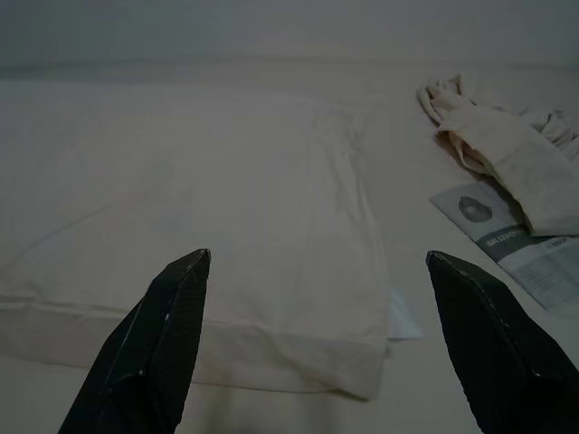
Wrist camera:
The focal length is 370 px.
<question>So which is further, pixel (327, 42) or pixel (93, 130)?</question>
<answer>Looking at pixel (327, 42) and pixel (93, 130), the one further back is pixel (327, 42).</answer>
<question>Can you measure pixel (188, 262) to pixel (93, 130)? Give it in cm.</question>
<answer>A string stretched from pixel (188, 262) to pixel (93, 130) would measure 41 centimetres.</answer>
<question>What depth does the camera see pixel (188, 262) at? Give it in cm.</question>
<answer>Pixel (188, 262) is at a depth of 10 centimetres.</answer>
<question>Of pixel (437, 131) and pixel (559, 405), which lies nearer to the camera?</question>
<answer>Between pixel (437, 131) and pixel (559, 405), the one that comes first in depth is pixel (559, 405).</answer>
